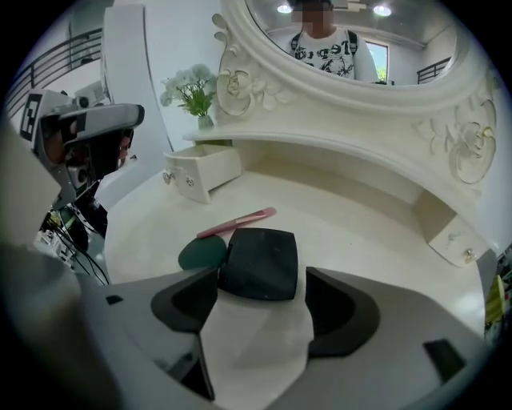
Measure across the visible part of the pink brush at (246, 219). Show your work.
Real size ~ 11.1 cm
Edges: (198, 237), (275, 209)
Apparent size = sqrt((275 - 198)**2 + (237 - 209)**2) = 82 px
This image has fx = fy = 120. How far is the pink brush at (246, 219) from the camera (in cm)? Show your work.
Distance from the camera = focal length * real size / apparent size = 120 * 11.1 / 82 = 16.2 cm
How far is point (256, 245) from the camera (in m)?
0.114
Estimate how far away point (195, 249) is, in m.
0.129
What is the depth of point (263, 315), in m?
0.085
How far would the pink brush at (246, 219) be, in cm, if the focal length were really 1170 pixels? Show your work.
Distance from the camera = focal length * real size / apparent size = 1170 * 11.1 / 82 = 158.4 cm
